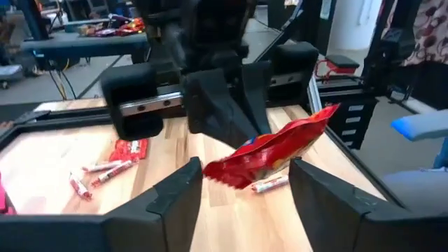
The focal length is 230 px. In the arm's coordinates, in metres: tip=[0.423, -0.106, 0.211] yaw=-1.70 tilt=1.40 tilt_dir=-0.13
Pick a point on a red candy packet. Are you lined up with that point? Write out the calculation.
Red candy packet: pixel (260, 158)
Where the gripper would land if lowered straight down: (246, 186)
Error right in the picture ≈ 0.008 m
Error up in the picture ≈ 0.007 m
Picture right, in the arm's axes = (cos(yaw), sin(yaw)) = (cos(-1.70), sin(-1.70)) = (-0.129, -0.992)
Picture up, in the arm's axes = (-sin(yaw), cos(yaw)) = (0.992, -0.129)
Move = error right * picture right + error up * picture up = 0.008 * (-0.129, -0.992) + 0.007 * (0.992, -0.129) = (0.006, -0.009) m
Goal = tip + move = (0.423, -0.106) + (0.006, -0.009) = (0.429, -0.115) m
Length of the move = sqrt(0.006^2 + (-0.009)^2) = 0.011 m
Lined up (within 0.02 m)? 0.011 < 0.02, so yes
